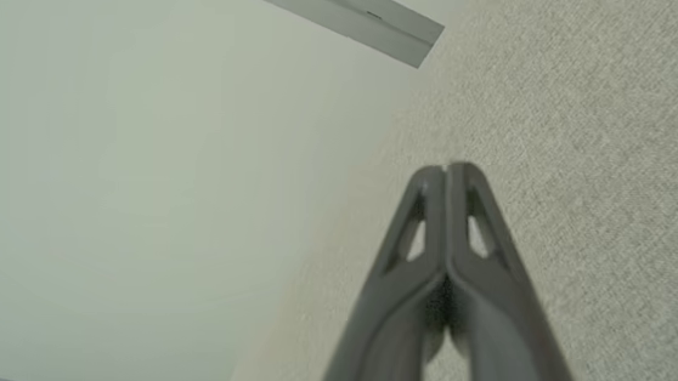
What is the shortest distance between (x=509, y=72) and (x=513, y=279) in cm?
23.7

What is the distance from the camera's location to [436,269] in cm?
8.1

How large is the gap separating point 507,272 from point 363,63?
71.0cm

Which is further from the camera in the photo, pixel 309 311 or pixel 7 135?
pixel 7 135

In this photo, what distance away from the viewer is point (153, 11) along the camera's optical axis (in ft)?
2.282

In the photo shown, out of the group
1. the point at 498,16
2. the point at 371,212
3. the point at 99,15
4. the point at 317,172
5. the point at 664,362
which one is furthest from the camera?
the point at 317,172

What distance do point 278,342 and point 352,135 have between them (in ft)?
1.217

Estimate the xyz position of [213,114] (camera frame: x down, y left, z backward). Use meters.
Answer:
(-0.097, 0.157, -0.786)

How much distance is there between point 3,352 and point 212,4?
0.718m

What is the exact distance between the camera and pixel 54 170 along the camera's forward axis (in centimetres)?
83.3

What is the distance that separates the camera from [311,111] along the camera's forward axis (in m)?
0.808

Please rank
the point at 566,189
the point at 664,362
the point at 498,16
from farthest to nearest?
the point at 498,16 → the point at 566,189 → the point at 664,362

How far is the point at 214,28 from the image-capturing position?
711mm

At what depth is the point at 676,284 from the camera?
16.9 cm

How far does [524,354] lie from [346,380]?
2.0cm

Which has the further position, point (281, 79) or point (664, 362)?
point (281, 79)

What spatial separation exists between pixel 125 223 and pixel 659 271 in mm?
819

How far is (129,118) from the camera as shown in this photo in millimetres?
787

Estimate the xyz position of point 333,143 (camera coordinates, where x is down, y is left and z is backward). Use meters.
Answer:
(-0.066, 0.006, -0.850)

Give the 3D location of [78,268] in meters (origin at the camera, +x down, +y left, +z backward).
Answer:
(0.112, 0.376, -0.951)

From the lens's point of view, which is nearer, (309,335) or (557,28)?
(557,28)

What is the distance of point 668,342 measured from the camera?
168 mm

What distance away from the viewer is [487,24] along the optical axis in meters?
0.344
